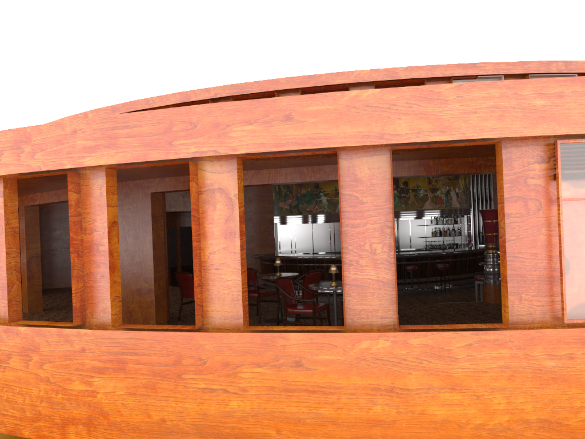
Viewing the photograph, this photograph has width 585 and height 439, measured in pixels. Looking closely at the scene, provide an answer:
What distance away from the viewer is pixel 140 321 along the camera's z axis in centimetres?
768

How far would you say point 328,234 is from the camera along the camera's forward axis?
1630cm

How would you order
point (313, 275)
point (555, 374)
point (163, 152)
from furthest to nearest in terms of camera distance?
point (313, 275) > point (163, 152) > point (555, 374)

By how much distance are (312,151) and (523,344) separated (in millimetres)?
2233

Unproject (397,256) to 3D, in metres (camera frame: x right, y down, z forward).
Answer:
(2.68, 0.76, 12.87)

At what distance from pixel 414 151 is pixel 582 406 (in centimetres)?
300

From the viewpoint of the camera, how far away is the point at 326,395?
4.02 metres

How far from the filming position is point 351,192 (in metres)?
4.19

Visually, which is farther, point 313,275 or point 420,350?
point 313,275

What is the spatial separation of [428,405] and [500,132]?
2157mm

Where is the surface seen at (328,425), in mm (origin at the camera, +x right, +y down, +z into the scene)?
(283, 1577, 4016)

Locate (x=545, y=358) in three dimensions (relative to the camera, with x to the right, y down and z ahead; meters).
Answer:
(1.91, 1.00, 3.83)

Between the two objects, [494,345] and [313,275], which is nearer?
[494,345]

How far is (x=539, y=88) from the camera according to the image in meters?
3.84

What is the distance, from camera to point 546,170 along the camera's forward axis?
4038 millimetres

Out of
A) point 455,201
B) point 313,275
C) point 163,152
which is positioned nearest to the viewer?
point 163,152

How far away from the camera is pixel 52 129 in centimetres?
468

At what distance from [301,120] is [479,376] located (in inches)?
94.9

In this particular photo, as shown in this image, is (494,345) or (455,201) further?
(455,201)

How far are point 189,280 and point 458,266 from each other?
8.31m

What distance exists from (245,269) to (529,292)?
2.32m

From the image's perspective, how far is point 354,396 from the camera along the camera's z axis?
13.0 ft

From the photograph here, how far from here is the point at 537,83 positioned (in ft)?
12.6
